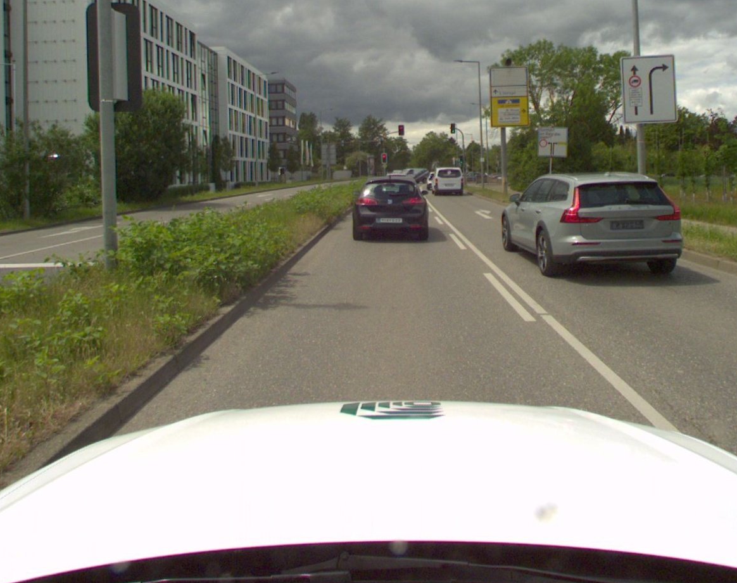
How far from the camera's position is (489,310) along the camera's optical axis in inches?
269

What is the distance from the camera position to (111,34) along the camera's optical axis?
7.33m

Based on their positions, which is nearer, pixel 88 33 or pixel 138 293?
pixel 138 293

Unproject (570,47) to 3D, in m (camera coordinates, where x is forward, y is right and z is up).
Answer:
(47.90, 16.86, 19.76)

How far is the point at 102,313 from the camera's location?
5.65m

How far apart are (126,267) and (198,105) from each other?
67.0 metres

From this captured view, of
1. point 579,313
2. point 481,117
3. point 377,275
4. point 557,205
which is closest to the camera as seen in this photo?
point 579,313

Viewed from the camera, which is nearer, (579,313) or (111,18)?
(579,313)

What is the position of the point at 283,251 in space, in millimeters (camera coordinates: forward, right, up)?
(9586, -1295, 625)

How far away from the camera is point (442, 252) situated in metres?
11.8

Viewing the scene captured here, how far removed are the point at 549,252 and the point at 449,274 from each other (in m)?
1.50

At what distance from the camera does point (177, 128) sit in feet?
100

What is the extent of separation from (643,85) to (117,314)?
13.2m

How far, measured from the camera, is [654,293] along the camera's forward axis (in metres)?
7.47

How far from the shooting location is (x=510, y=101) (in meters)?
34.3

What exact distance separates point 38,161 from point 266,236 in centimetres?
1683

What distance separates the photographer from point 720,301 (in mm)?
6979

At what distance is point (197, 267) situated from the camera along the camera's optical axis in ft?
22.9

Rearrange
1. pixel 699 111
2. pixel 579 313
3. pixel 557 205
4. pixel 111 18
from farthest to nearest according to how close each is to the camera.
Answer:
1. pixel 699 111
2. pixel 557 205
3. pixel 111 18
4. pixel 579 313

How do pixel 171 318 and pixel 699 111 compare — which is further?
pixel 699 111

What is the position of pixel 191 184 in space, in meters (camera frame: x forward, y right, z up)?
(64.91, -18.79, 11.25)

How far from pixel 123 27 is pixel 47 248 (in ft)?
27.4

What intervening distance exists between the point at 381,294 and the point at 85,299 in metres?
3.48
